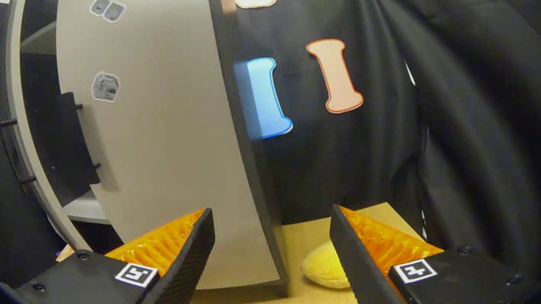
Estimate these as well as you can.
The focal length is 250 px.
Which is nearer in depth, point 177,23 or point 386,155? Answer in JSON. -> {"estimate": "point 177,23"}
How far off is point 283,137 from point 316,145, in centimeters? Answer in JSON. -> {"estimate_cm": 12.0}
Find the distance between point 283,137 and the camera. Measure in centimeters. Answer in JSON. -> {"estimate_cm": 78.8}
